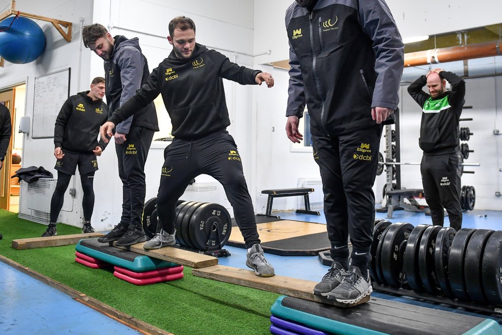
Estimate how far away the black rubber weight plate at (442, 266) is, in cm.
242.4
